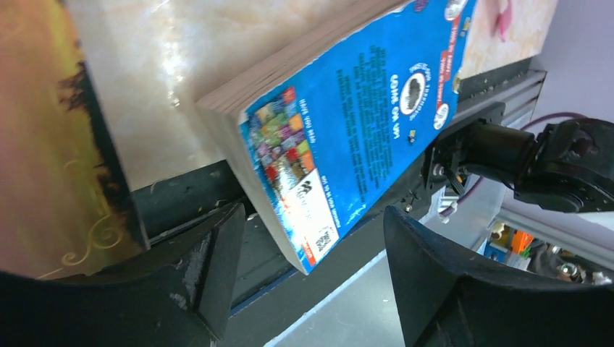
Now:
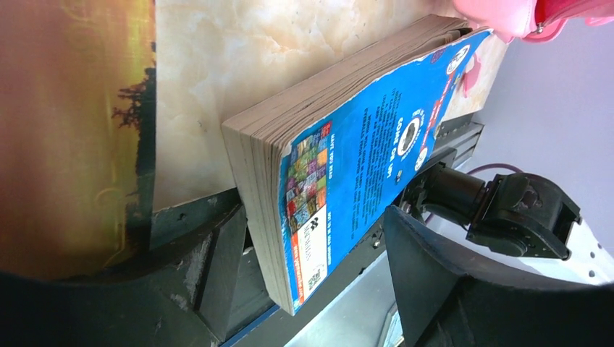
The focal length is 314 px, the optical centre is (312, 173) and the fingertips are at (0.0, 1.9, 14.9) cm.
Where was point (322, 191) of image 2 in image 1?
[307, 155]
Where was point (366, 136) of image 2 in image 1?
[348, 98]
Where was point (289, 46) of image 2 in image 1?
[251, 23]
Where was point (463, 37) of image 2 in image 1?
out of view
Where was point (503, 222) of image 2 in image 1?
[551, 175]
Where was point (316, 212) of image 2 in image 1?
[305, 175]
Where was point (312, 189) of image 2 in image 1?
[293, 153]
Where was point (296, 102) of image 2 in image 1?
[261, 74]
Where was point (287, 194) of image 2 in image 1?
[262, 160]
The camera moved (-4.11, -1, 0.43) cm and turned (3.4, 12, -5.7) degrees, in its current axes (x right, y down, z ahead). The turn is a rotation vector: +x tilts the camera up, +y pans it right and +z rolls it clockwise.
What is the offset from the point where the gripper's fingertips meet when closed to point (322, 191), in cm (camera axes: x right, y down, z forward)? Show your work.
In image 1: (307, 155)
Lens distortion: small
Corrected for the turn = (307, 155) rotated by (-3.4, -12, 5.7) degrees = (241, 170)
Disparity in x = 241 − 322 = -81 px
Pixels from centre = 241 − 312 = -71 px
Depth = (focal length × move right − pixels from centre × move ahead) / disparity = (314 × (-4.11) − (-71) × 0.43) / (-81) = (-1290.54 − (-30.53)) / (-81) = -1260.01 / (-81) = 15.6 cm
Right of the camera = (x − centre x) × depth / focal length = (322 − 312) × 15.6 / 314 = 0.5 cm
Down from the camera = (y − centre y) × depth / focal length = (191 − 173) × 15.6 / 314 = 0.9 cm
Offset = (right, down, depth) − fingertips = (0.5, 0.9, 15.6) − (0.0, 1.9, 14.9) = (0.5, -1.0, 0.7) cm
Between the fingers? maybe
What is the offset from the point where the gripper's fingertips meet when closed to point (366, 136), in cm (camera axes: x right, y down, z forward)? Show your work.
In image 1: (348, 98)
Lens distortion: small
Corrected for the turn = (348, 98) rotated by (-3.4, -12, 5.7) degrees = (288, 118)
Disparity in x = 288 − 366 = -78 px
Pixels from centre = 288 − 312 = -24 px
Depth = (focal length × move right − pixels from centre × move ahead) / disparity = (314 × (-4.11) − (-24) × 0.43) / (-78) = (-1290.54 − (-10.32)) / (-78) = -1280.22 / (-78) = 16.4 cm
Right of the camera = (x − centre x) × depth / focal length = (366 − 312) × 16.4 / 314 = 2.8 cm
Down from the camera = (y − centre y) × depth / focal length = (136 − 173) × 16.4 / 314 = -1.9 cm
Offset = (right, down, depth) − fingertips = (2.8, -1.9, 16.4) − (0.0, 1.9, 14.9) = (2.8, -3.8, 1.5) cm
Between the fingers? no
